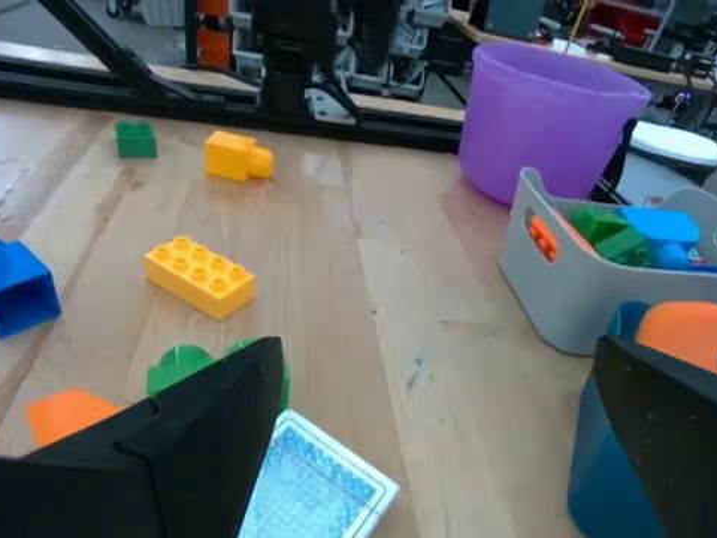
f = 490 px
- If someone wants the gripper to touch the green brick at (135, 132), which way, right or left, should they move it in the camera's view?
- Left.
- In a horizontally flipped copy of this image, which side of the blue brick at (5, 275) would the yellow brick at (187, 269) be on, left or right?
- Left.
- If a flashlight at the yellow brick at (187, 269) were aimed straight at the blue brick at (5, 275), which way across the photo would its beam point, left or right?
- Left.
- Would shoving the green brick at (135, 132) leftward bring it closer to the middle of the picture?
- No.
